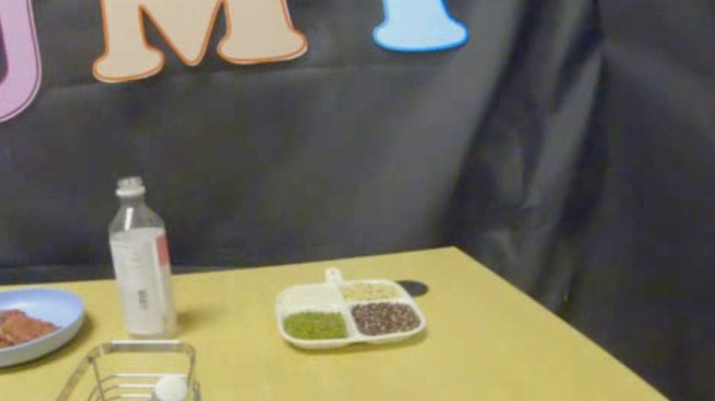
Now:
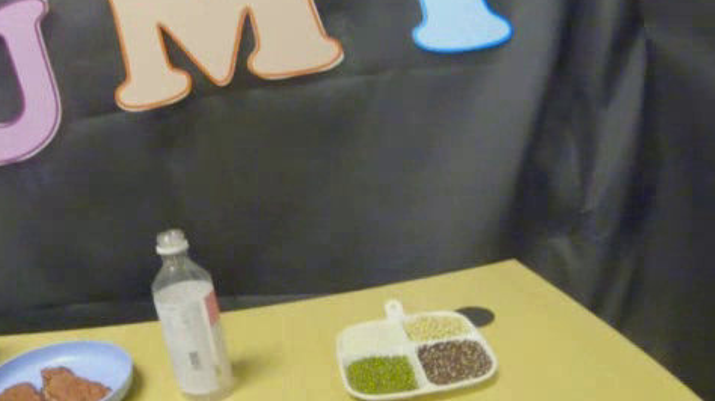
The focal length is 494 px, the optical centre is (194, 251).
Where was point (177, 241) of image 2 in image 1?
[135, 186]
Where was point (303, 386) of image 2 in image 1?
[243, 334]
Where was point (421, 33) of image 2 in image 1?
[381, 33]
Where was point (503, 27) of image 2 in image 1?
[459, 33]
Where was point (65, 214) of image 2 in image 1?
[33, 177]
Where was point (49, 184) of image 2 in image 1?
[20, 147]
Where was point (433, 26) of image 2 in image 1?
[393, 27]
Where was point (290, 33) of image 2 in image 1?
[260, 24]
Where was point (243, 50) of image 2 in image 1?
[215, 36]
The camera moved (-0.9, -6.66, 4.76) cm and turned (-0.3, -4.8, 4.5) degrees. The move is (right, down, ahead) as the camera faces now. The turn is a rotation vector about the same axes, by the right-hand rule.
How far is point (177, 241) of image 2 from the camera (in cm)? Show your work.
In image 1: (135, 186)
Lens distortion: too large to triangulate
Depth ≈ 49.0 cm
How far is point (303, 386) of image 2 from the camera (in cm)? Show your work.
In image 1: (243, 334)
Lens distortion: too large to triangulate
Depth ≈ 50.0 cm
